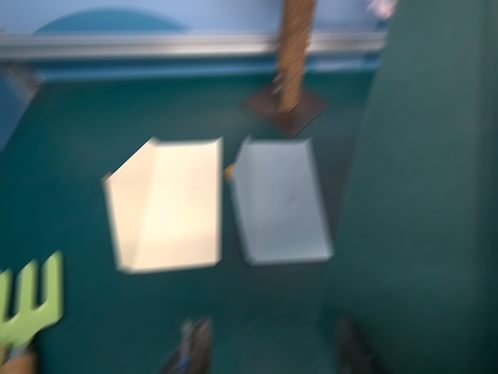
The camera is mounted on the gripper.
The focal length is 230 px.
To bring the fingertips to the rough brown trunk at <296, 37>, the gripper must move 3.6 cm to the right, 12.4 cm up and 35.9 cm forward.
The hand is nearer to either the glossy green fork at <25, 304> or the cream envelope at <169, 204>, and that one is the cream envelope.
